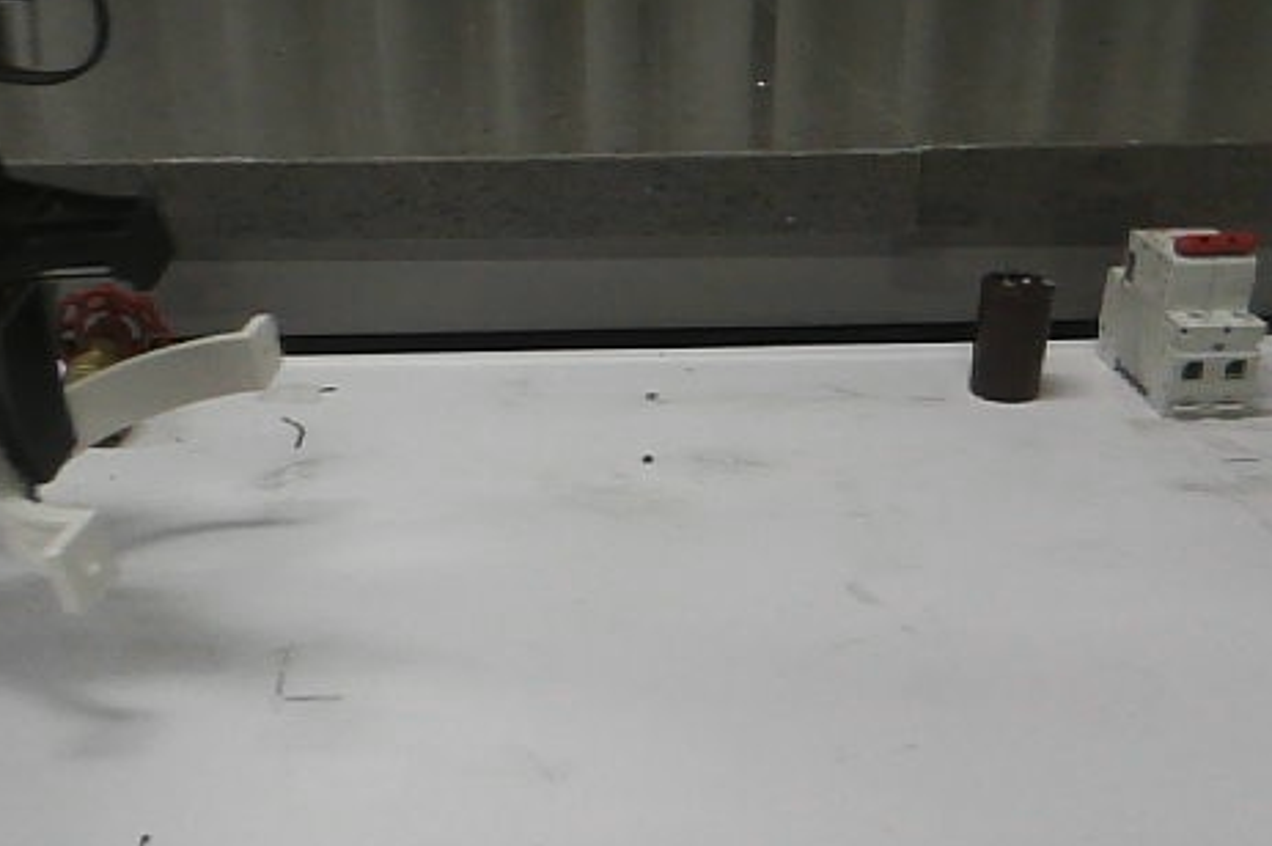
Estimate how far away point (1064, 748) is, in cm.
37.8
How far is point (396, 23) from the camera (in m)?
1.215
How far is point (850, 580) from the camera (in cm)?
46.0
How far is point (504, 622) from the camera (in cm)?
44.2
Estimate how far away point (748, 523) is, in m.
0.501
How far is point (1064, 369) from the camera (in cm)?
63.4
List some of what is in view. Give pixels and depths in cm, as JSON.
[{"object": "black cylindrical capacitor", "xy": [1017, 319], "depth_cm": 57.3}]
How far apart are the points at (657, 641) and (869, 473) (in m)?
0.147
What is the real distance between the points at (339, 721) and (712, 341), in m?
0.332
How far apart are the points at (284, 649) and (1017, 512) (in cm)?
27.1
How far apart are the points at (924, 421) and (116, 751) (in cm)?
35.5
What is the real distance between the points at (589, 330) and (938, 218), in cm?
17.4
